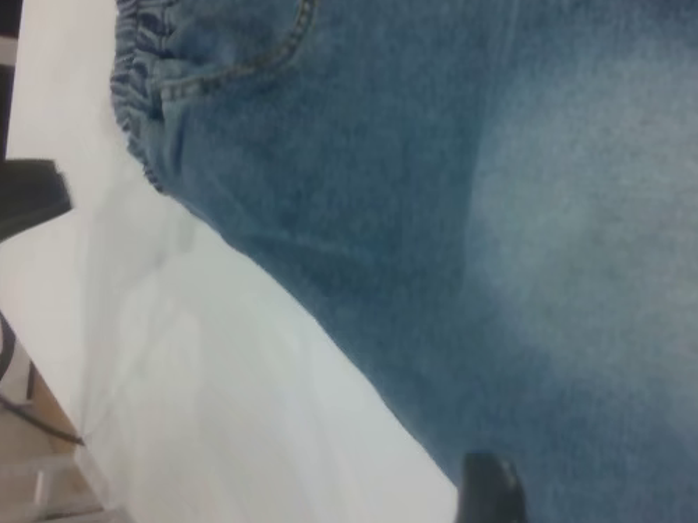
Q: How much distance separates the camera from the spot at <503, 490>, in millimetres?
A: It's roughly 109 millimetres from the lens.
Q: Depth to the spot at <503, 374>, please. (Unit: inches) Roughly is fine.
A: It's roughly 10 inches from the lens.
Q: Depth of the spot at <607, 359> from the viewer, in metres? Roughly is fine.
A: The spot at <607, 359> sits about 0.22 metres away.
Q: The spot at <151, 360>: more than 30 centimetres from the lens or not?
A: yes
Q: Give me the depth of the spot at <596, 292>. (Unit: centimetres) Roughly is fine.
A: Roughly 22 centimetres.
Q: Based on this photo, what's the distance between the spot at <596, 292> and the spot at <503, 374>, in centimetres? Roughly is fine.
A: Around 4 centimetres.
